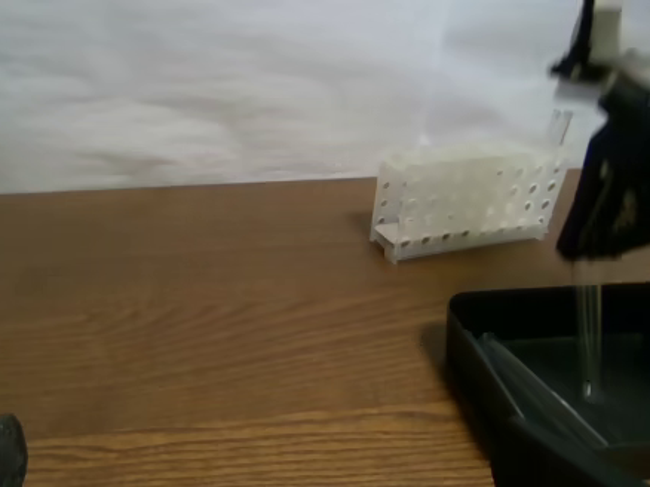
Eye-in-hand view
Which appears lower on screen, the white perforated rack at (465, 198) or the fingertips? the fingertips
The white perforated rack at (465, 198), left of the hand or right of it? right
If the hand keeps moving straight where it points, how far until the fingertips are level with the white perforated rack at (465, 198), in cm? approx. 36 centimetres
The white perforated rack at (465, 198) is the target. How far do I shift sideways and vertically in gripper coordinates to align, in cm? right 18 centimetres; down 6 centimetres
